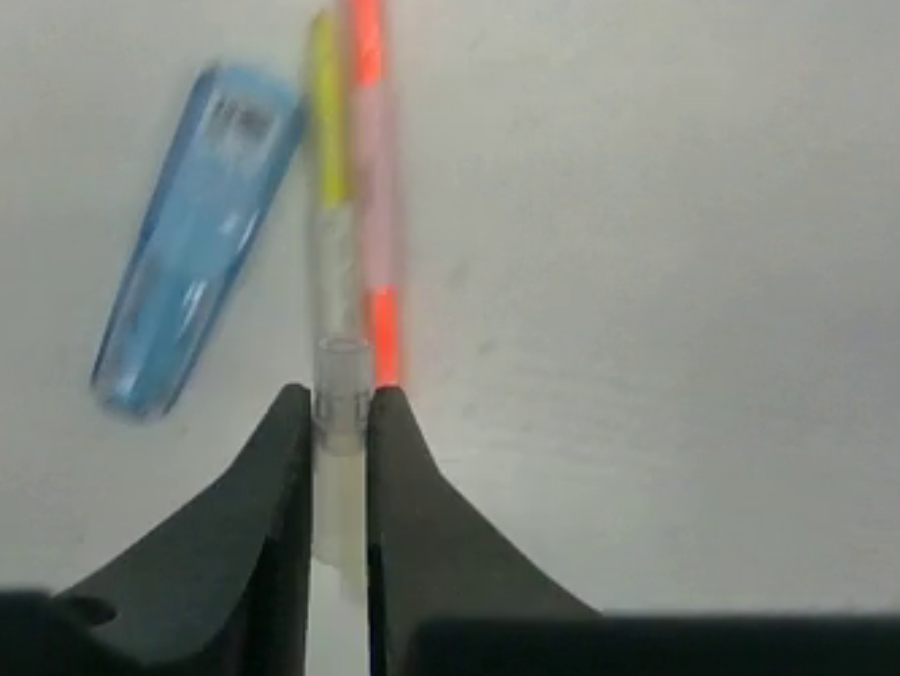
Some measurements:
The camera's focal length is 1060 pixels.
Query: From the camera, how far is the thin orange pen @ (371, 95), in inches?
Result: 9.9 in
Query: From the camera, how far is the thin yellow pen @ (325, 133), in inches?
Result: 9.9 in
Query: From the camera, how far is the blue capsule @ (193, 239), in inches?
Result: 9.4 in
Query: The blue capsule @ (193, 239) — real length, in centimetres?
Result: 8.7 cm
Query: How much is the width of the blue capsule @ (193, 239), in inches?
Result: 1.0 in
